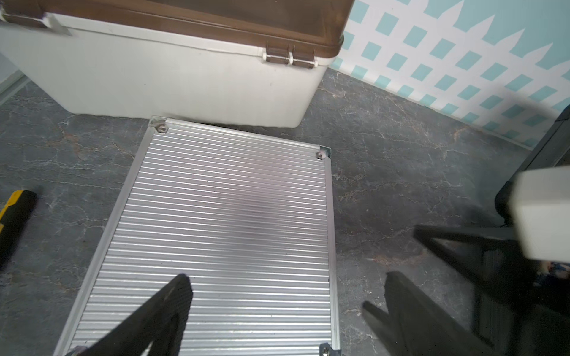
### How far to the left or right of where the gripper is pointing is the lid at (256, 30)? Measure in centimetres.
2.8 left

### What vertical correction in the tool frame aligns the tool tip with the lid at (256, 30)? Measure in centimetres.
11.4 up

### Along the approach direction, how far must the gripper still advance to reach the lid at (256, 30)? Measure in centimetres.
15.3

